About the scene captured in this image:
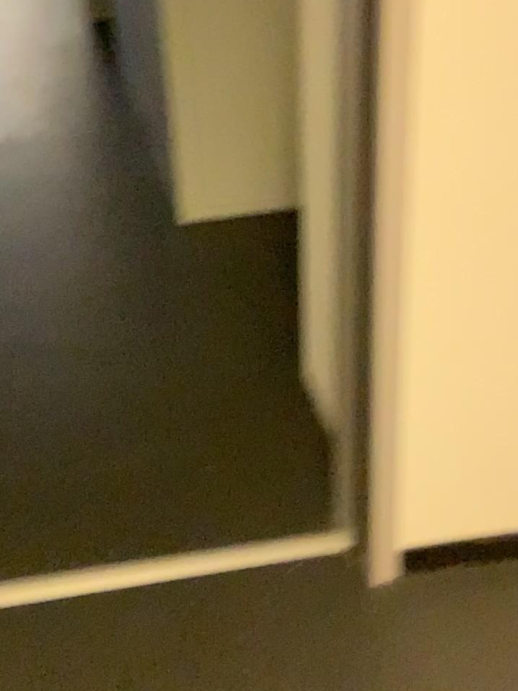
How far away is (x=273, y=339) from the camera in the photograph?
90.5 inches

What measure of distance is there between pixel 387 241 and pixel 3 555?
77 centimetres

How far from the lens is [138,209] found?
2.88m

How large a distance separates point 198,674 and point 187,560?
221 millimetres

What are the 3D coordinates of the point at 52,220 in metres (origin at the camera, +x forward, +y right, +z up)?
(2.84, -0.51, 0.31)

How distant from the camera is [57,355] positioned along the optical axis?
2.27 m

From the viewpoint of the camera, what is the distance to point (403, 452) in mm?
1578

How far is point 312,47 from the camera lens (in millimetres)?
1639

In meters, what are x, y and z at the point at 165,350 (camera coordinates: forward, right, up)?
(2.27, -0.18, -0.01)

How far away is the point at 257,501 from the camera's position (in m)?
1.84

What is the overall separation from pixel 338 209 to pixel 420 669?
61 cm

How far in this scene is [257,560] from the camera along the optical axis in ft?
5.66

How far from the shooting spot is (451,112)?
1.35 meters

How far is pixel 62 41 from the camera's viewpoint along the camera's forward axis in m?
4.20

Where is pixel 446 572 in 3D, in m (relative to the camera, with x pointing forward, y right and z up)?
(1.70, 0.27, -0.33)
